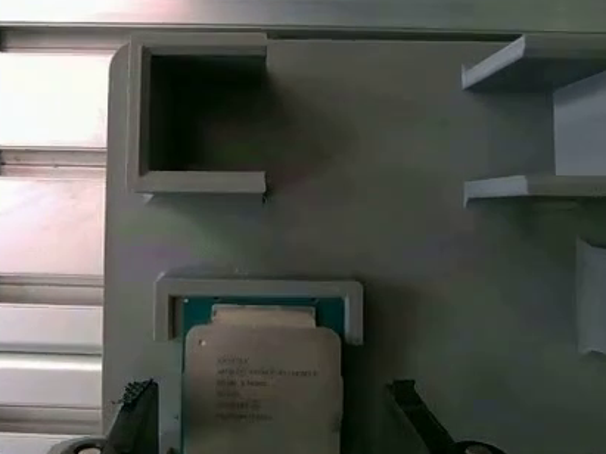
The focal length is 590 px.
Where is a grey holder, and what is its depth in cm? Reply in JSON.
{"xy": [602, 86], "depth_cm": 15.2}
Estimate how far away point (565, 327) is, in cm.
17.2
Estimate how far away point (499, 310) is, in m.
0.173
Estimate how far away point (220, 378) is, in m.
0.157
